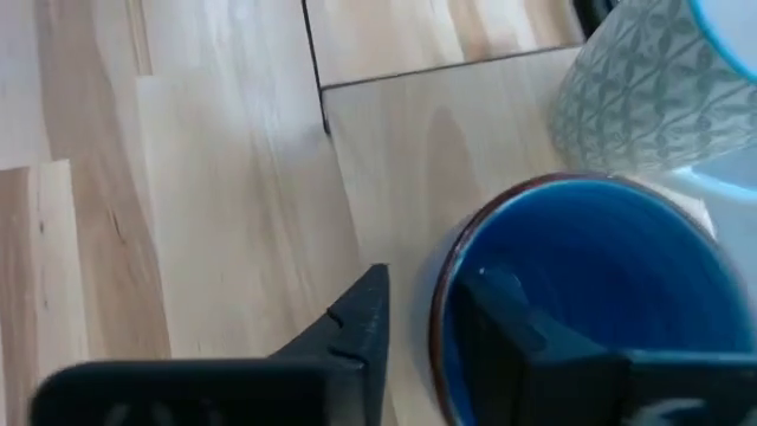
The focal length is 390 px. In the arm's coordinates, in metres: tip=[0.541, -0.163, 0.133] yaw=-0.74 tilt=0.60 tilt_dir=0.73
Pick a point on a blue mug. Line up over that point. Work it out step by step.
Blue mug: pixel (581, 295)
Where the gripper would land: (388, 293)
Error right in the image ~ 0.060 m
Error up in the image ~ -0.003 m
Image right, in the arm's axes = (cos(yaw), sin(yaw)) = (cos(-0.74), sin(-0.74)) = (0.738, -0.674)
Image up, in the arm's axes = (-sin(yaw), cos(yaw)) = (0.674, 0.738)
Move = error right * image right + error up * image up = 0.060 * (0.738, -0.674) + (-0.003) * (0.674, 0.738) = (0.042, -0.043) m
Target = tip + move = (0.541, -0.163) + (0.042, -0.043) = (0.583, -0.206) m
Length of the move = sqrt(0.042**2 + (-0.043)**2) = 0.060 m
Lined up already (within 0.02 m)? 0.060 >= 0.02, so no
